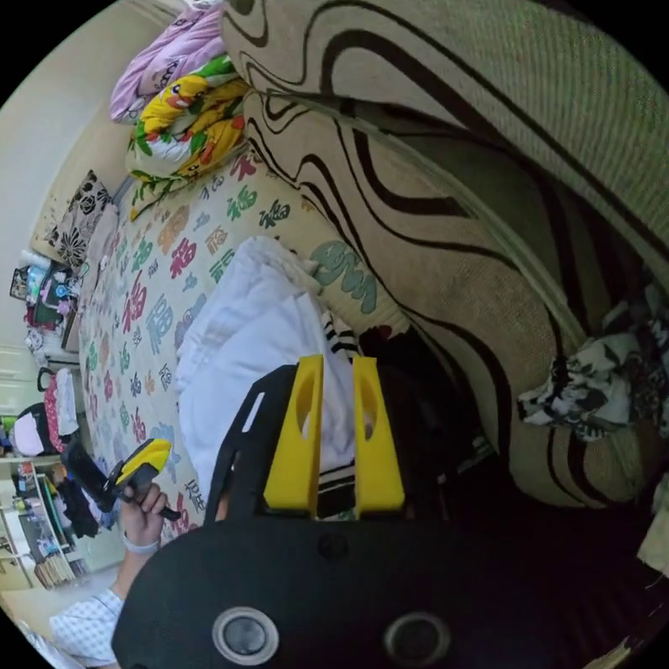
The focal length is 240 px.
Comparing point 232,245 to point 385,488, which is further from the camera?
point 232,245

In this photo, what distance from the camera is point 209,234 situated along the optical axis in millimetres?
570

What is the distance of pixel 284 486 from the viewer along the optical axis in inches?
2.31

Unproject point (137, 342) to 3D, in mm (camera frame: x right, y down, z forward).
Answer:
(-662, 10, 632)

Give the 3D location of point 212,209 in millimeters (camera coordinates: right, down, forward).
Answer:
(-359, -378, 601)

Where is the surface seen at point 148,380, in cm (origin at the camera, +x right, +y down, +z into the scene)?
(-56.1, 12.5, 57.4)

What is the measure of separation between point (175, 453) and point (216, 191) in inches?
30.15

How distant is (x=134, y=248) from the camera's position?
0.798 metres

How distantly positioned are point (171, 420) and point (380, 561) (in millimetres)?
671

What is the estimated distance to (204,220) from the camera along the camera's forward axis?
60.5 cm

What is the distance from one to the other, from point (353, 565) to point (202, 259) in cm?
68.4

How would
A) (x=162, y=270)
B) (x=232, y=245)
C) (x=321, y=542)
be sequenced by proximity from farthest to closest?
(x=162, y=270) → (x=232, y=245) → (x=321, y=542)

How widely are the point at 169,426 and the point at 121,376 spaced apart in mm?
381

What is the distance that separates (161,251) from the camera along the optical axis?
26.56 inches

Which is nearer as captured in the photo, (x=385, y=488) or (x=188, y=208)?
(x=385, y=488)

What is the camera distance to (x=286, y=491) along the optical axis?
5.7 centimetres

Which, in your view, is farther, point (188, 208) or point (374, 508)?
point (188, 208)

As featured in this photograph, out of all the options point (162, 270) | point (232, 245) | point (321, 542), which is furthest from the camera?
point (162, 270)

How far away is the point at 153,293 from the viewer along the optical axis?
2.102 feet

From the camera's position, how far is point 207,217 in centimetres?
60.4

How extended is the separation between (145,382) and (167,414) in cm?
16.0

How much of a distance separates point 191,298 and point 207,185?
16.91 inches

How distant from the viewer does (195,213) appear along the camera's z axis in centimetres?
63.8
